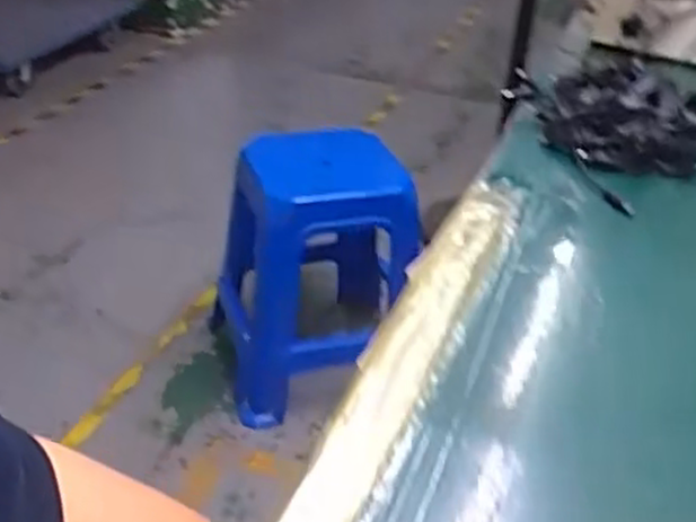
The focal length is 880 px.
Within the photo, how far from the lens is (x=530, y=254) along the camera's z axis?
70.1cm

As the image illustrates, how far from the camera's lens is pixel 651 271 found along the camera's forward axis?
719mm

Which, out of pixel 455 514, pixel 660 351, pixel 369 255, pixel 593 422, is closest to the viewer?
pixel 455 514

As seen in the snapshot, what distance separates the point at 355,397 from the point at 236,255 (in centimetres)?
135.2

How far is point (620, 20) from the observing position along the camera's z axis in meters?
1.140

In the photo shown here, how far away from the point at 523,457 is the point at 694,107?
0.538 metres

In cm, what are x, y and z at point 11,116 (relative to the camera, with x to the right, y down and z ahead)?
(-100.4, -43.2, 259.8)

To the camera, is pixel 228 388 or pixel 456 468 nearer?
pixel 456 468

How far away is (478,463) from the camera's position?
510mm

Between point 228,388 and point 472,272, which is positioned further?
point 228,388

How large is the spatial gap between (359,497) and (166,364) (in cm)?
143.0

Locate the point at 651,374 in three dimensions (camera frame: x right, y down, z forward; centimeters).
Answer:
(20.8, 7.8, 61.5)

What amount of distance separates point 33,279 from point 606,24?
4.713 feet

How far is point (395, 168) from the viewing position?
156.8cm

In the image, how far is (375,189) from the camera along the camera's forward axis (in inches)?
60.76

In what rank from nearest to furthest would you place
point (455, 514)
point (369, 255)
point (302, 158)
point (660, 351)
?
point (455, 514), point (660, 351), point (302, 158), point (369, 255)

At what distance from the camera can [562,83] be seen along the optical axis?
94.2 cm

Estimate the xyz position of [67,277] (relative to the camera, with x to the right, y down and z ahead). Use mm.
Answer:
(-660, 40, 2046)

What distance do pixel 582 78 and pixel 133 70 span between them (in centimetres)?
216.7

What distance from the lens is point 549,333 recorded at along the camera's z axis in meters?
0.635

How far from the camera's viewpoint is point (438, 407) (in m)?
0.535

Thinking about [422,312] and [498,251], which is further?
[498,251]

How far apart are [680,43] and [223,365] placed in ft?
3.504
